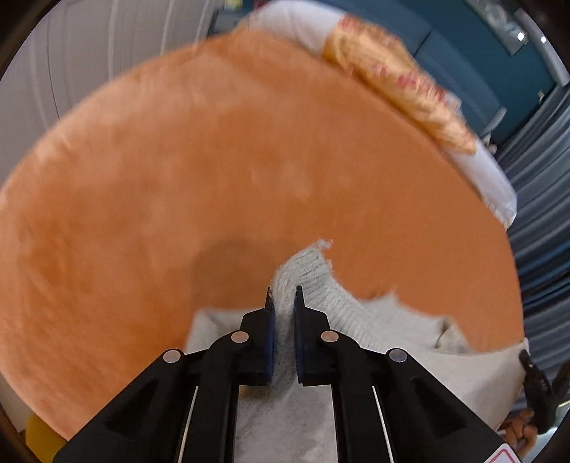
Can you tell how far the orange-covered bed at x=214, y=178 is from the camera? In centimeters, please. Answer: about 20.7 cm
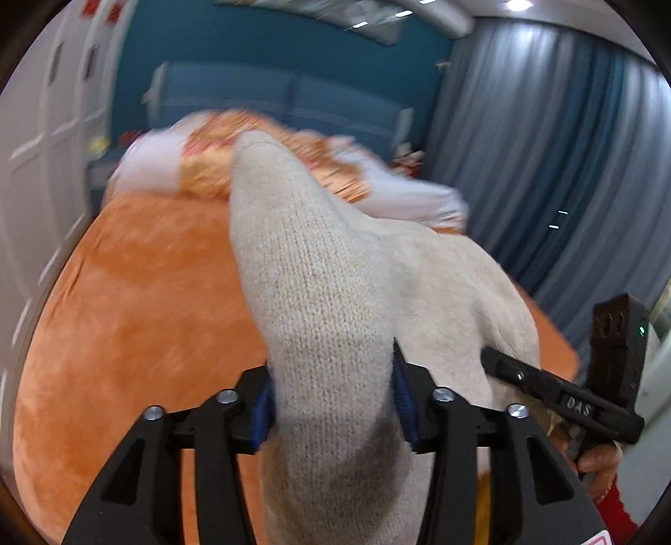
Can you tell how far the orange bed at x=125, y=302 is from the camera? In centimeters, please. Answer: about 40.4 cm
